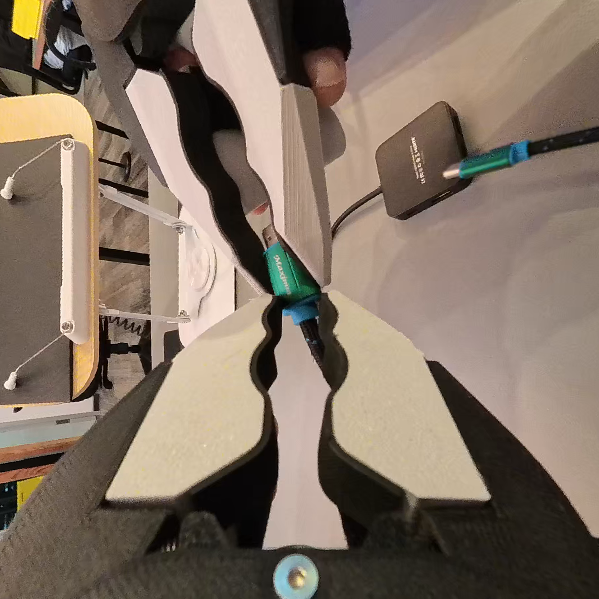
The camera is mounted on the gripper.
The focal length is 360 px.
1. Which sits in front relative to the camera, the green HDMI plug at [284, 274] or the black switch at [421, 163]?
The green HDMI plug.
2. Which sits in front relative to the camera, the thin black lead at [356, 206] or the spot at [577, 496]?
The spot at [577, 496].
3. Which sits in front relative to the camera, the spot at [550, 425] or the spot at [263, 170]?
The spot at [263, 170].
4. Which sits in front relative to the camera, the spot at [257, 501] or the spot at [590, 269]?
The spot at [257, 501].
5. Which sits in front relative to the camera, the spot at [161, 115] or the spot at [290, 55]?
The spot at [290, 55].
6. How far is the thin black lead at [356, 206] from the green HDMI plug at [284, 274], in centimetres? Don't use digits.
Nineteen centimetres.
7. What is the true 3D distance from the spot at [550, 425] to the black switch at [421, 163], in centimetres? Don't use digits.
Nineteen centimetres.
